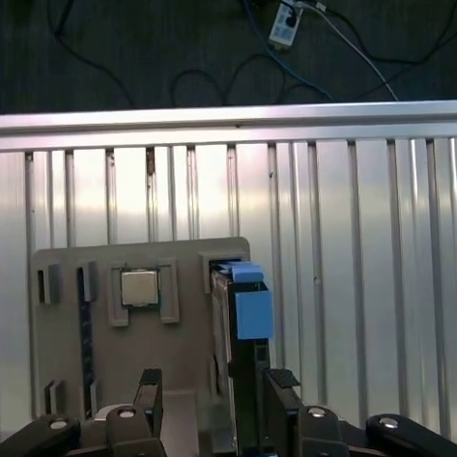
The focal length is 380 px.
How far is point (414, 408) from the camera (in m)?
0.370
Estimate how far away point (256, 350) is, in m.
0.216
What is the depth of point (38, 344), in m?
0.363
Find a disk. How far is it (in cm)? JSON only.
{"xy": [251, 309], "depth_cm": 21.3}
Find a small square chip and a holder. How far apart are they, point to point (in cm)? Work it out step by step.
Small square chip: at (138, 287), depth: about 35.1 cm
Holder: at (191, 261), depth: about 36.4 cm
Difference in the image plane: about 5.4 cm
Depth difference = 36.4 - 35.1 = 1.3 cm
Straight-line distance = sqrt(difference in the image plane^2 + depth difference^2) = sqrt(5.4^2 + 1.3^2) = 5.6 cm
